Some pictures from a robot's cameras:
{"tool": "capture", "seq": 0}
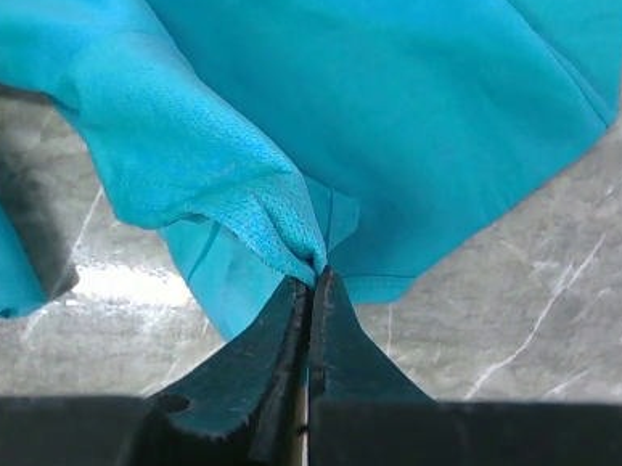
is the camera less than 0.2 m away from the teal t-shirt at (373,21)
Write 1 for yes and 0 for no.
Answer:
0
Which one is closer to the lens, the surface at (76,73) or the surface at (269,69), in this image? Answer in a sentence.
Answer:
The surface at (76,73) is closer to the camera.
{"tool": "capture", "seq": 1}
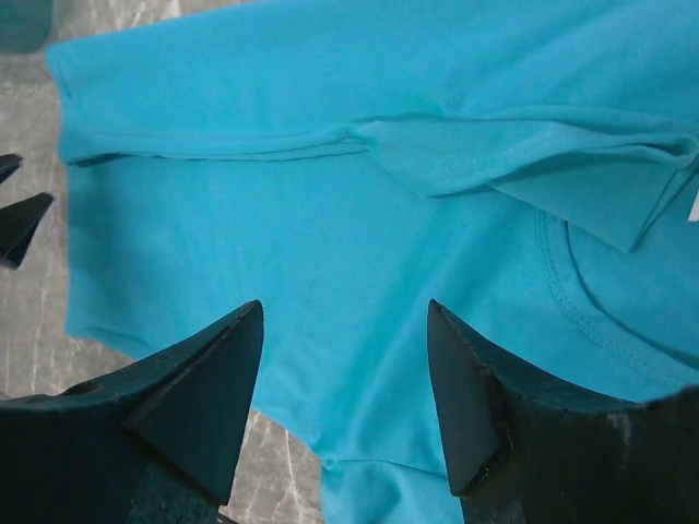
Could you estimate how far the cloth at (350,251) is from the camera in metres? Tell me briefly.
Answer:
0.288 m, roughly.
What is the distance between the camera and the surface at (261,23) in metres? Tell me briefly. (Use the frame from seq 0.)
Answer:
0.301 m or so.
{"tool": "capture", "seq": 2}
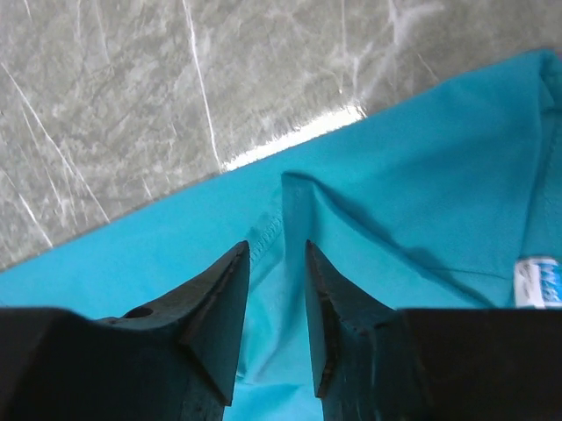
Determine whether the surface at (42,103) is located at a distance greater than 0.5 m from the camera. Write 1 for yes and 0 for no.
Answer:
0
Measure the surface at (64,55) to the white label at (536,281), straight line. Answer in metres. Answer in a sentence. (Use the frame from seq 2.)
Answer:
It comes to 0.339 m.
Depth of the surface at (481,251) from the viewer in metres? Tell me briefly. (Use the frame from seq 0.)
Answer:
Roughly 0.320 m from the viewpoint.
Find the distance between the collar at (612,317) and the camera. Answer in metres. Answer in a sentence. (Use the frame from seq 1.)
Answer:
The camera is 0.214 m from the collar at (612,317).
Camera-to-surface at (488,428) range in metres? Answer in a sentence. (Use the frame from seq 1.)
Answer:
I'd say 0.076 m.
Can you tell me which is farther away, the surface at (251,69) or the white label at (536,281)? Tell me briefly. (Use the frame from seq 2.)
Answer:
Farther: the surface at (251,69)
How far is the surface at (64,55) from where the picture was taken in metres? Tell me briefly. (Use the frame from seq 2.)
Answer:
Roughly 0.258 m.
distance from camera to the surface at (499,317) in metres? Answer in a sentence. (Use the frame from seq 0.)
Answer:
Its depth is about 0.324 m.
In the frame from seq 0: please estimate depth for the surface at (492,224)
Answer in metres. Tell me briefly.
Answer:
Maybe 0.317 m.
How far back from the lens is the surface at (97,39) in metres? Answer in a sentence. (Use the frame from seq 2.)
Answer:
I'd say 0.239 m.
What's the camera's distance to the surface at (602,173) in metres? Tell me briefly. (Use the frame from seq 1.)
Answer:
Maybe 0.202 m.
